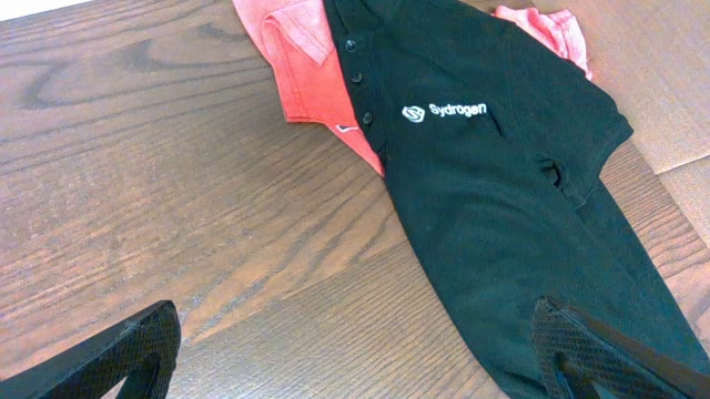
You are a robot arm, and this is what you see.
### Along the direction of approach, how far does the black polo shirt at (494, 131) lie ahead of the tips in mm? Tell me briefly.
Estimated 280 millimetres.

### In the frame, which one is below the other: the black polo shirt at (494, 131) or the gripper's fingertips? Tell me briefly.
In the frame, the gripper's fingertips are below the black polo shirt at (494, 131).

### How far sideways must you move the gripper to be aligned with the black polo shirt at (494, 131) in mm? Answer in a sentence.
It's 139 millimetres right.

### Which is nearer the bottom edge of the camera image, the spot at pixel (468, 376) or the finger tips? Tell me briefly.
The spot at pixel (468, 376) is closer to the bottom edge than the finger tips.

